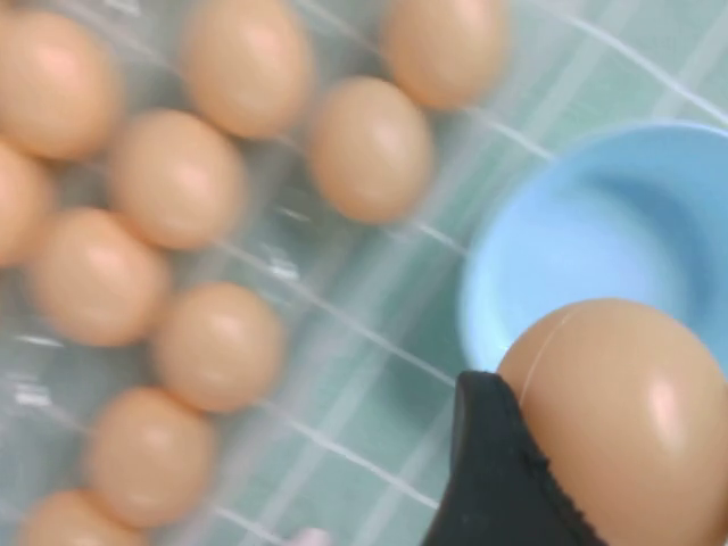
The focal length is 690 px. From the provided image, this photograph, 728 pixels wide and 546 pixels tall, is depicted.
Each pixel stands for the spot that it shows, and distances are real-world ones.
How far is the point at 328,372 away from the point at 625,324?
0.570ft

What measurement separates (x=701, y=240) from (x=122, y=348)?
0.225 meters

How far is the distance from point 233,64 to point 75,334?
109 millimetres

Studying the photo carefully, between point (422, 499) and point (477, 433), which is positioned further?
point (422, 499)

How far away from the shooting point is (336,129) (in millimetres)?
237

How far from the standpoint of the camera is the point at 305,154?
0.875 ft

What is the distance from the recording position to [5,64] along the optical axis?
0.746ft

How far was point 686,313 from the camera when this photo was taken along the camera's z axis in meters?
0.265

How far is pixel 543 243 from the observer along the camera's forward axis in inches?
10.38

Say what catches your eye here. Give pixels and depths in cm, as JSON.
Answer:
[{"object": "blue bowl", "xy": [614, 239], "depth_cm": 26.2}, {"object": "egg", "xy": [620, 415], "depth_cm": 10.8}]

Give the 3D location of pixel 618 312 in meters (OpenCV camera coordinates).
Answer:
(0.043, 0.006, 0.120)

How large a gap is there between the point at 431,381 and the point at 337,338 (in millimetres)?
42

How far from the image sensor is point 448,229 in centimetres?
27.0

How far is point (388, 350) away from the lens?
27.6 centimetres

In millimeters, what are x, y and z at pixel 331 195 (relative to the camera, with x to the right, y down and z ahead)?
(-12, -30, 247)

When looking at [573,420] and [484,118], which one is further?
[484,118]

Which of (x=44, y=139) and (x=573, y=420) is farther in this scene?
(x=44, y=139)

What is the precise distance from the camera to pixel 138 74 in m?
0.265
